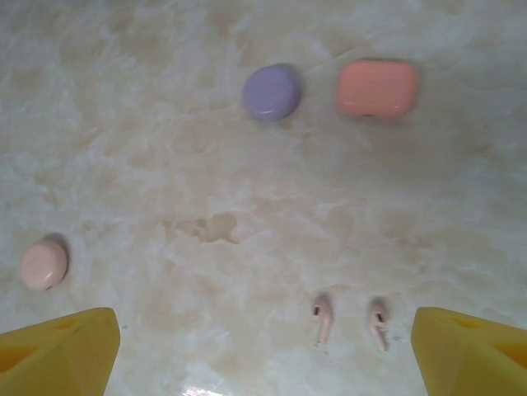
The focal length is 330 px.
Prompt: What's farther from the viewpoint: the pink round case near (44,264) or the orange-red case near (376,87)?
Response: the pink round case

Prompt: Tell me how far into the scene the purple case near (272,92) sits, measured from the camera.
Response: approximately 27.6 centimeters

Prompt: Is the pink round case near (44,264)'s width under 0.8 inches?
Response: nope

